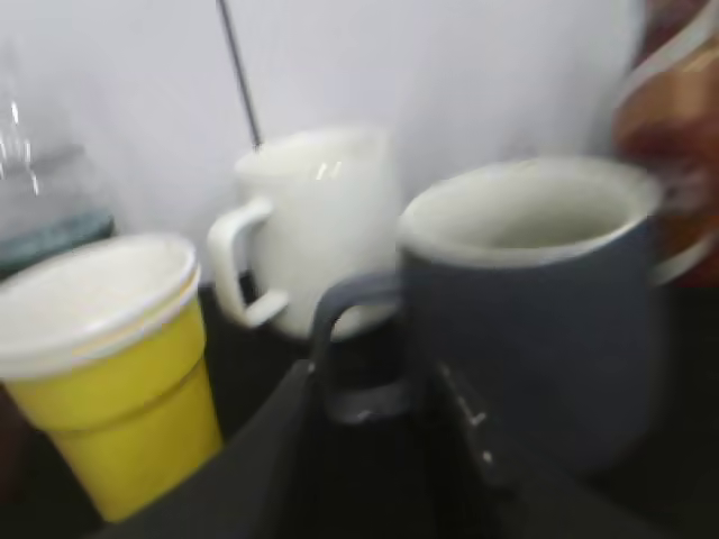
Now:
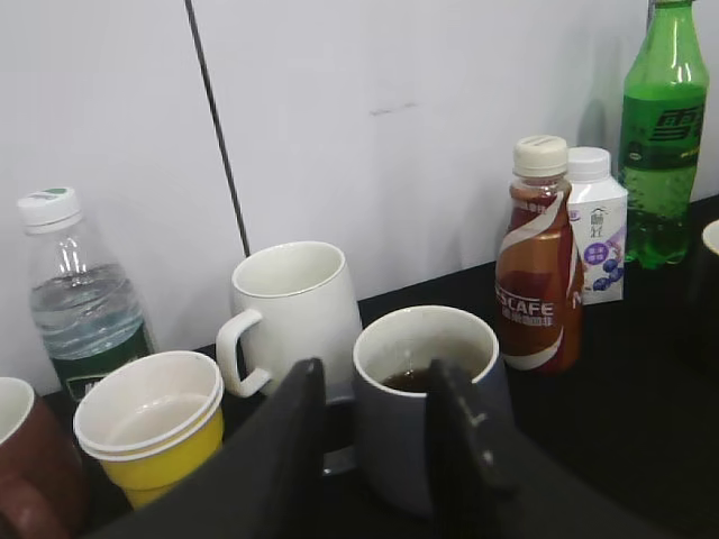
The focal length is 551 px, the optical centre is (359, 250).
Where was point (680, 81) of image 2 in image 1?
out of view
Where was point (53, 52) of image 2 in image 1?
out of view
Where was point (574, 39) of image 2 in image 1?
out of view
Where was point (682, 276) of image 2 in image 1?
out of view
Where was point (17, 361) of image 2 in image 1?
out of view
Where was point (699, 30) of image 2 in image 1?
out of view
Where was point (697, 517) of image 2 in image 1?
out of view
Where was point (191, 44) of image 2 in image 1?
out of view
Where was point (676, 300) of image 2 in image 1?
out of view
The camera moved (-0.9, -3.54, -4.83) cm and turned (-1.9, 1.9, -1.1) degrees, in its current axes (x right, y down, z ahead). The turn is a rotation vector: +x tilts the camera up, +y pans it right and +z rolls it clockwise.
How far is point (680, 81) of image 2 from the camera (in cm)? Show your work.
In image 1: out of view, so can't triangulate
Estimated depth ≈ 42.8 cm
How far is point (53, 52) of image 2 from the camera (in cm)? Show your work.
In image 1: out of view, so can't triangulate
Estimated depth ≈ 35.2 cm
